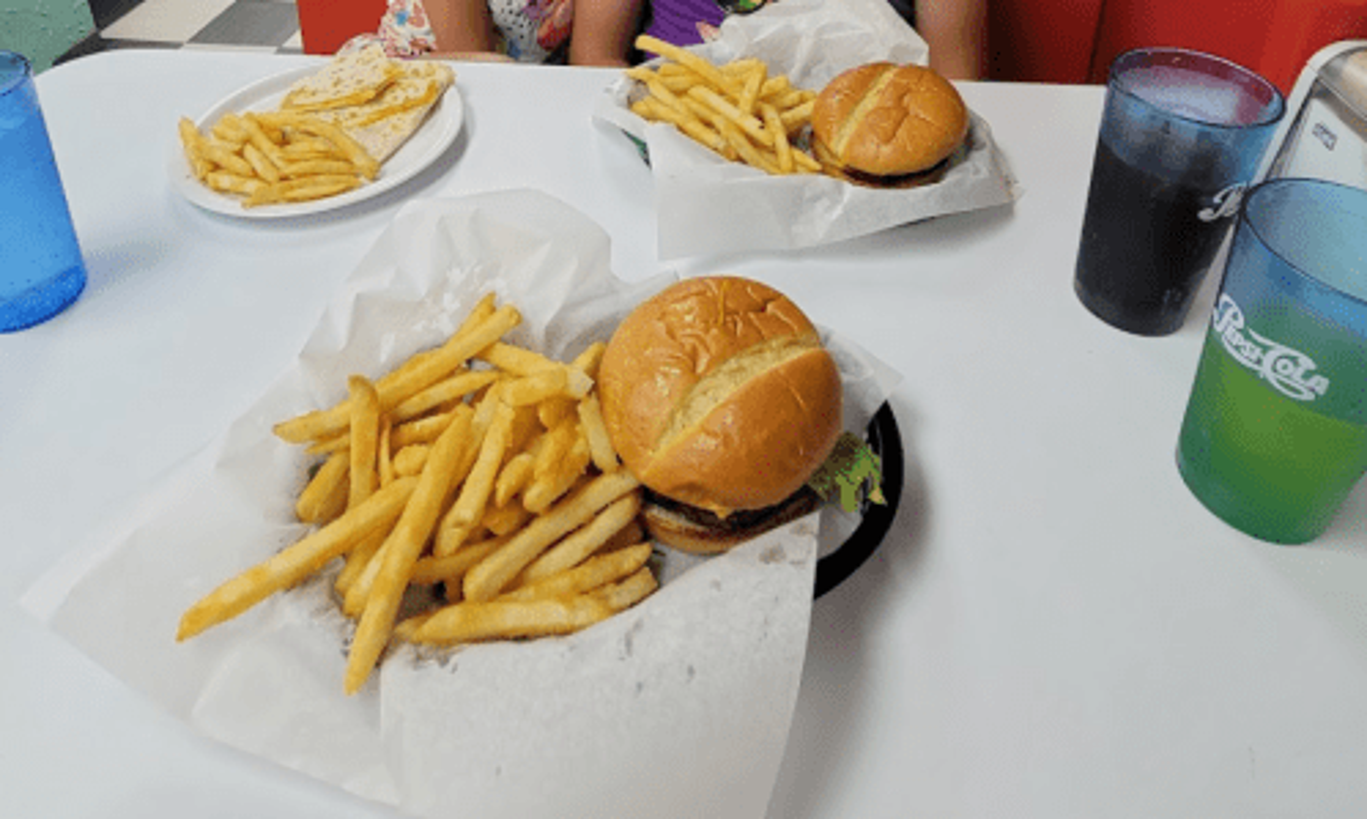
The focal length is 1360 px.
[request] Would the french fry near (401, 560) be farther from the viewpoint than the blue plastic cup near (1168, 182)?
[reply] No
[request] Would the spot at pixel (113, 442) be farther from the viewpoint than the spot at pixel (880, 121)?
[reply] No
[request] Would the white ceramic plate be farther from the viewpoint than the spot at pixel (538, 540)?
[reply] Yes
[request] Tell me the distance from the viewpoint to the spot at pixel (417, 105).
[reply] 96.6 cm from the camera.
